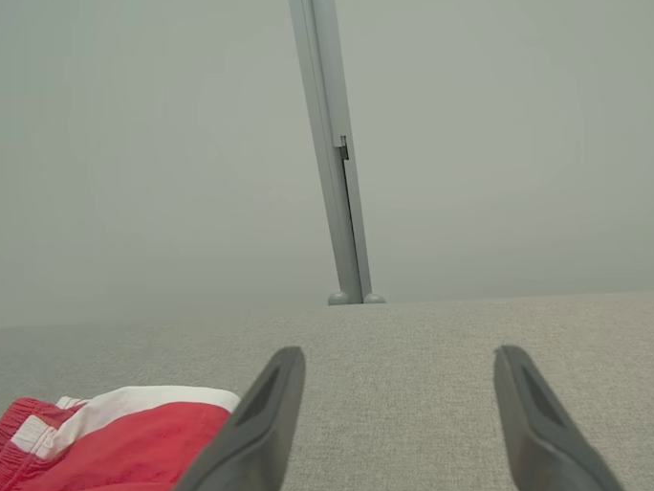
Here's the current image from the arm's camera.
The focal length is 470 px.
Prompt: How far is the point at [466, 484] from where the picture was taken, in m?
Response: 0.248 metres.

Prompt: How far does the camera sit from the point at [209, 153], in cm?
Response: 81.7 centimetres.

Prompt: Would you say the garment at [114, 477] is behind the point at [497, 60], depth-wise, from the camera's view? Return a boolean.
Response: False

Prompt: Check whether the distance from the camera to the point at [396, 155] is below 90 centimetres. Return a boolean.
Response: True

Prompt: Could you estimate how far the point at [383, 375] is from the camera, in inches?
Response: 14.2 inches.

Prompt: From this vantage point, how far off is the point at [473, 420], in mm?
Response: 294 millimetres.

